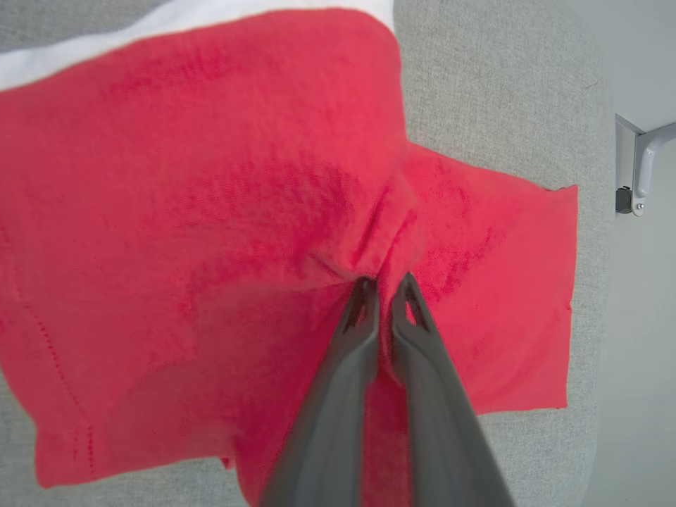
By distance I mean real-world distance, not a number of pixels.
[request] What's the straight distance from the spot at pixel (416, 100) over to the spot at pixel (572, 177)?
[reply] 14.2 cm.
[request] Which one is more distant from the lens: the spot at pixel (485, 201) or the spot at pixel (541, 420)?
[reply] The spot at pixel (541, 420).
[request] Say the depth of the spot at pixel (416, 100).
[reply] 21.7 cm.
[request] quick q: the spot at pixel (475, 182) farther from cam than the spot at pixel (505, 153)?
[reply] Nope.
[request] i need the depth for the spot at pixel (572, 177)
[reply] 25.3 cm.
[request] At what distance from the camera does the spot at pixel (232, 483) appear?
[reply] 17.9 cm.
